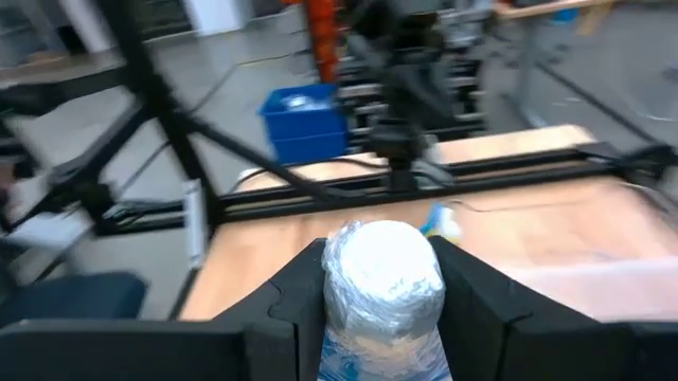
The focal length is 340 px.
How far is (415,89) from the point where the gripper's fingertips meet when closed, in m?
0.27

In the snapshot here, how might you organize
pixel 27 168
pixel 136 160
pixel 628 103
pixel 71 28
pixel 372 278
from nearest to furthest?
1. pixel 372 278
2. pixel 27 168
3. pixel 628 103
4. pixel 136 160
5. pixel 71 28

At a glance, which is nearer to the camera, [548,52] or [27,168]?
[27,168]

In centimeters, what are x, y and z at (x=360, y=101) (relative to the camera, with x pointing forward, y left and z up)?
(37.3, -2.2, 9.9)

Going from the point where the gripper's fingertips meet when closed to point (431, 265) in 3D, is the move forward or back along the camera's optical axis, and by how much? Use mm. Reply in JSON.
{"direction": "back", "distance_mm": 24}

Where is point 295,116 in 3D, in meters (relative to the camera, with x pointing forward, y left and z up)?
(2.174, 0.292, 0.478)

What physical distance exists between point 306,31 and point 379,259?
2.60m

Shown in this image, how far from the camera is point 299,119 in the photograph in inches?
85.65

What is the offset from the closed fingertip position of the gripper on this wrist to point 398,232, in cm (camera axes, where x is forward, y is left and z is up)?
(-1.9, -0.5, 0.8)

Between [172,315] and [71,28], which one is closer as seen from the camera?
[172,315]

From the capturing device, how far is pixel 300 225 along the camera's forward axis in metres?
0.62

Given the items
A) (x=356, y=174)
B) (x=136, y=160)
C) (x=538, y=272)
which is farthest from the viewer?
(x=136, y=160)

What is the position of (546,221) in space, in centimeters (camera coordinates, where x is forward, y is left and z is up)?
(52.8, -31.9, -4.6)

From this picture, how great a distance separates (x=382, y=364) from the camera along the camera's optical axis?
3.45 inches

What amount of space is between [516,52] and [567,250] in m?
3.52

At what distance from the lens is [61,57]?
15.170 feet

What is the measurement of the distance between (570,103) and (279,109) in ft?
6.69

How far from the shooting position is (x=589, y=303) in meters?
0.30

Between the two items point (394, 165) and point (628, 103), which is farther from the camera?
point (628, 103)

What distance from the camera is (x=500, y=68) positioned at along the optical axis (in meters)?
3.15

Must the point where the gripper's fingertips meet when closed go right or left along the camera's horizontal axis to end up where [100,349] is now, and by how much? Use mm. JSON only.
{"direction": "left", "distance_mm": 36}

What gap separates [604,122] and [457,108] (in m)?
2.40

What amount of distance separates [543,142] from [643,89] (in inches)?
96.84

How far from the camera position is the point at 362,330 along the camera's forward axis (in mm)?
79

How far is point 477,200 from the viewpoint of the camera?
1.946 feet

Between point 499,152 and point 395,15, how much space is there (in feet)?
1.38

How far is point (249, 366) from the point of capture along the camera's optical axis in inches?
1.55
